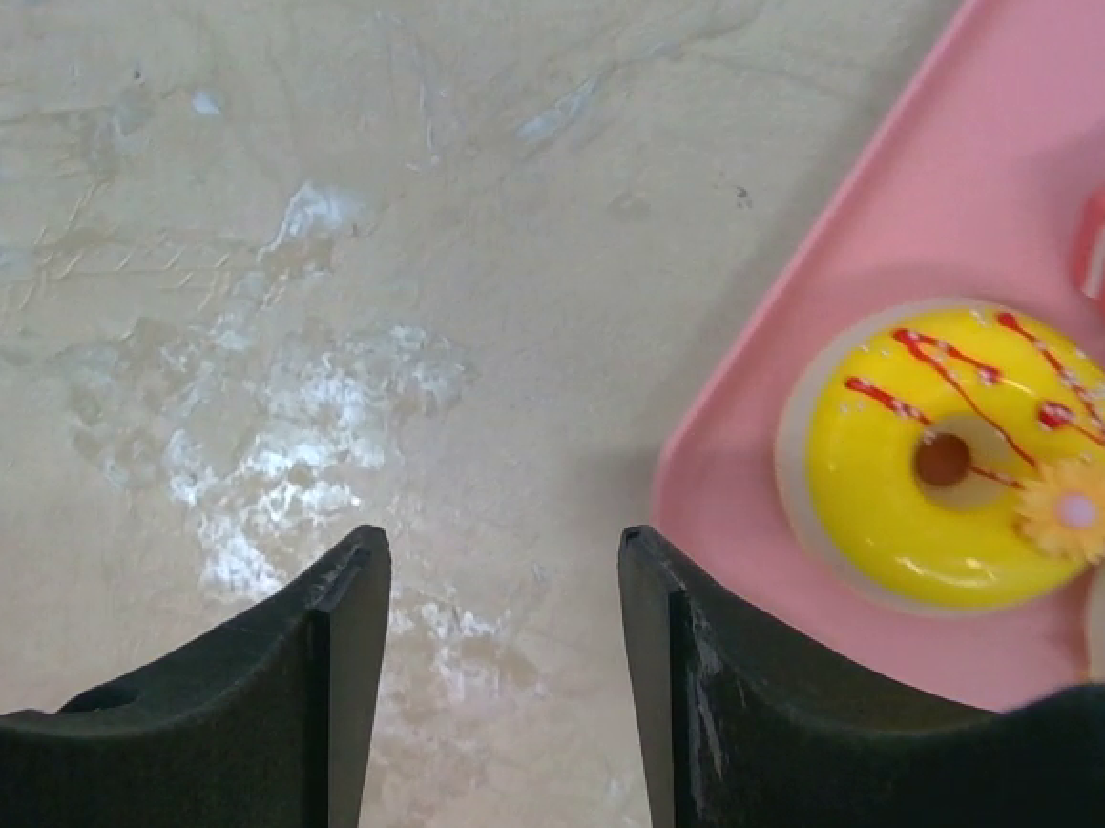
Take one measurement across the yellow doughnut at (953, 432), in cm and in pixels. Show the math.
Actual size: about 6.4 cm
Opposite edges: (956, 300), (956, 611)
Size in the image = 611 - 300 = 311 px
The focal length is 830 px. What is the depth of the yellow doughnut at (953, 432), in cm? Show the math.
Depth = focal length * actual size / size in the image = 830 * 6.4 / 311 = 17.1 cm
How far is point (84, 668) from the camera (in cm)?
24.9
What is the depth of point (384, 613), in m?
0.145
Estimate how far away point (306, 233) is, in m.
0.229
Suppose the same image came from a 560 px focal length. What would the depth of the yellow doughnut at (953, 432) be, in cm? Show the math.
Depth = focal length * actual size / size in the image = 560 * 6.4 / 311 = 11.5 cm
